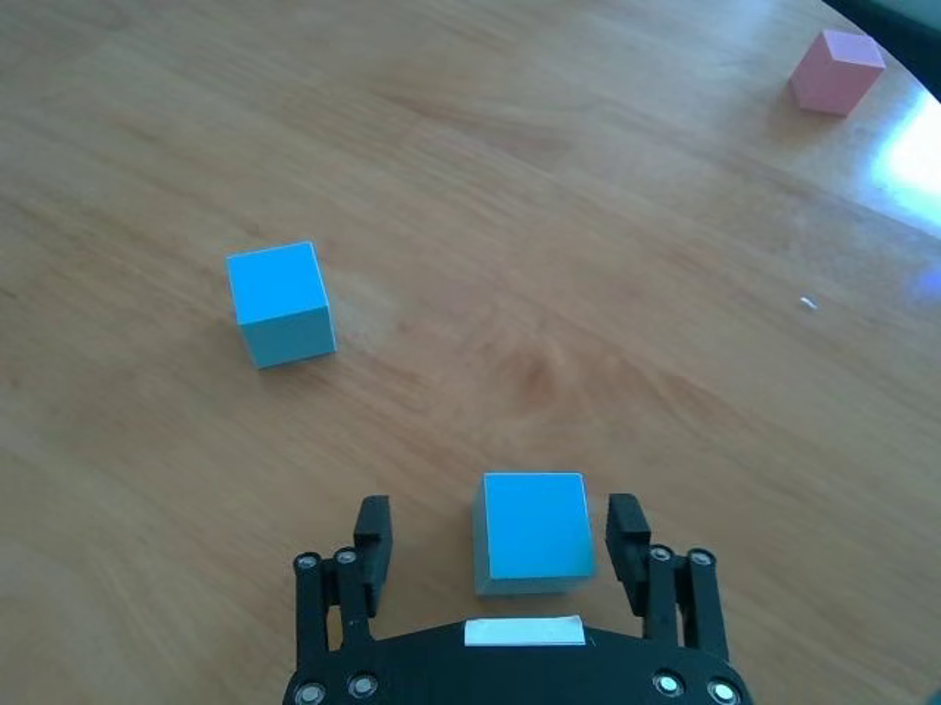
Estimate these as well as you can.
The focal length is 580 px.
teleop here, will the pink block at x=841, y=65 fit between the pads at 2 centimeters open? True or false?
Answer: False.
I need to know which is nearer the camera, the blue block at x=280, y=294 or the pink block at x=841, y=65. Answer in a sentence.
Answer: Weighing the blue block at x=280, y=294 against the pink block at x=841, y=65 for camera distance, the nearer is the blue block.
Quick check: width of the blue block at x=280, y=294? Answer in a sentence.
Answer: The real-world width of the blue block at x=280, y=294 is close to 3.0 centimeters.
